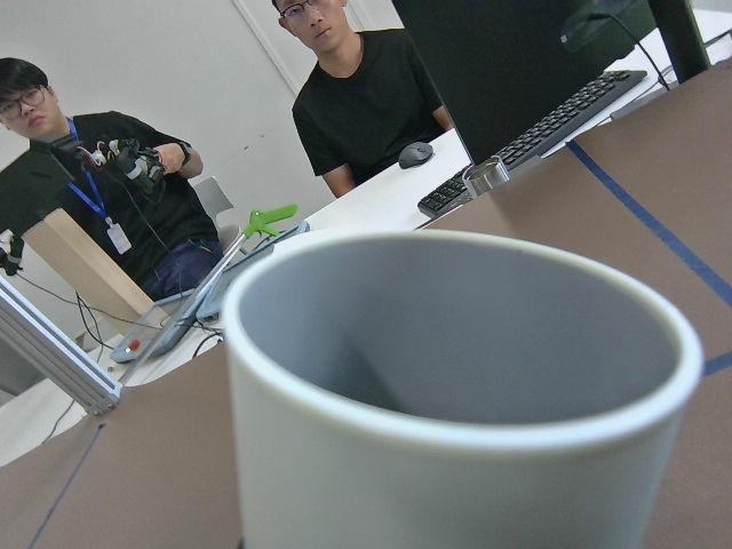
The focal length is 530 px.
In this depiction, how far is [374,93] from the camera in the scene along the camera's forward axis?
1455 millimetres

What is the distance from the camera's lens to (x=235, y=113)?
248.0 centimetres

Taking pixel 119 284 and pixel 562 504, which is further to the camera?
pixel 119 284

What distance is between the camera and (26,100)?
1530 millimetres

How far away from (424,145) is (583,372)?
1.191 meters

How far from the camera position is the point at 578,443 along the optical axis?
2.70 inches

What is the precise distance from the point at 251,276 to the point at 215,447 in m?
0.535

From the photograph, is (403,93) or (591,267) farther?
(403,93)

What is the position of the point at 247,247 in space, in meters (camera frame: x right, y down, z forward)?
(-0.311, -0.065, 1.373)

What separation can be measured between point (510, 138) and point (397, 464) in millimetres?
686

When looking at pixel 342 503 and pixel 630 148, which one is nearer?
pixel 342 503

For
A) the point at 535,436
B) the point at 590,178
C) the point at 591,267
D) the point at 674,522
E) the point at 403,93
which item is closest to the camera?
the point at 535,436

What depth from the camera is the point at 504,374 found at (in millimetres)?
124

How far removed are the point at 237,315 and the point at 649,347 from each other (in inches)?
2.93

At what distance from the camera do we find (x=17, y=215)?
1375mm

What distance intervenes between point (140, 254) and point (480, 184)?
1337 millimetres

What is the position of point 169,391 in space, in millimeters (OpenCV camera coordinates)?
(-294, 177, 787)

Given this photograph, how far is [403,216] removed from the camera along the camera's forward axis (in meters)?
1.053

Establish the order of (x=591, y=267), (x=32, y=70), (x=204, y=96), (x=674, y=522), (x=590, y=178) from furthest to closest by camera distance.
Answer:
(x=204, y=96) > (x=32, y=70) > (x=590, y=178) > (x=674, y=522) > (x=591, y=267)

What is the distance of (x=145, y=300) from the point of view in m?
1.577

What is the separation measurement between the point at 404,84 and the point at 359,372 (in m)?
1.418

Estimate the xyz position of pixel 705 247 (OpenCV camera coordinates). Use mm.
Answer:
(258, -19, 404)

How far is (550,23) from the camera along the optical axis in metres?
0.663
